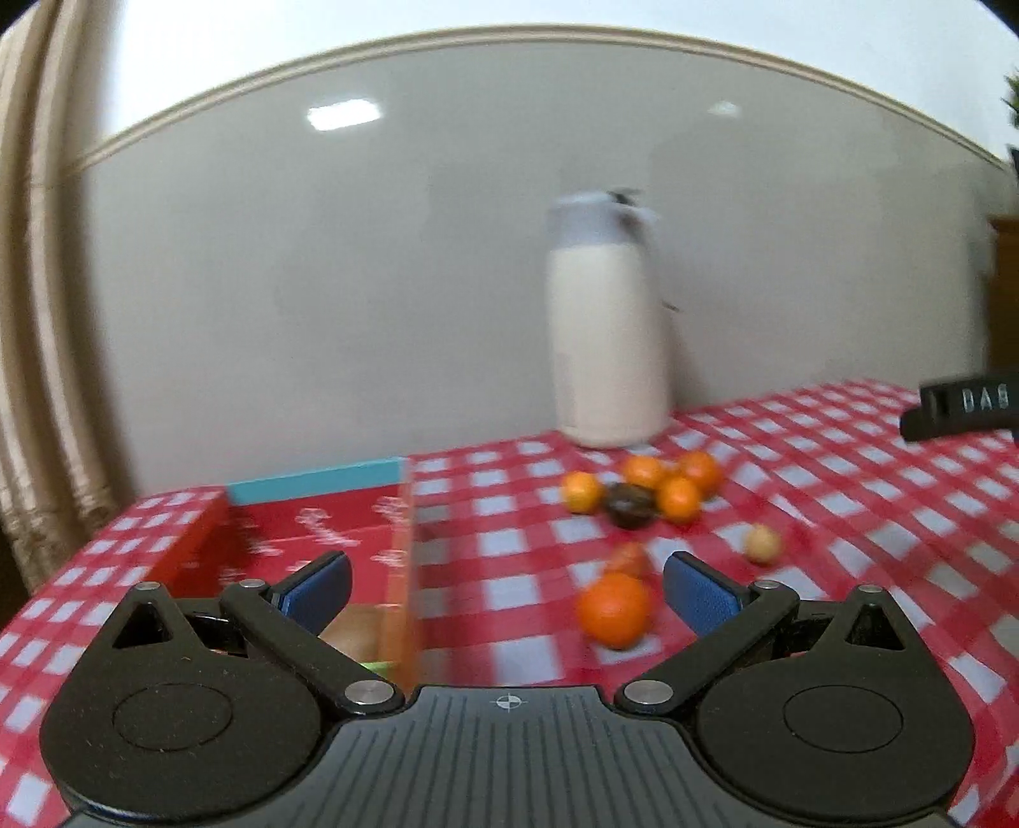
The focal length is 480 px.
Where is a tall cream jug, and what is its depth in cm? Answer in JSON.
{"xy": [608, 325], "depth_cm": 44.5}
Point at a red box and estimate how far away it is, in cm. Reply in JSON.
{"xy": [318, 528], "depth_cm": 37.4}
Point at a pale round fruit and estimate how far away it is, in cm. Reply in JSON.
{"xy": [761, 543], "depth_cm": 25.4}
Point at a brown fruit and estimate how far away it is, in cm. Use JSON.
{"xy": [630, 506], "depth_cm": 32.8}
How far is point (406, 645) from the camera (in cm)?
18.4
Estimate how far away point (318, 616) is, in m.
0.11
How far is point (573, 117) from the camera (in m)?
0.50
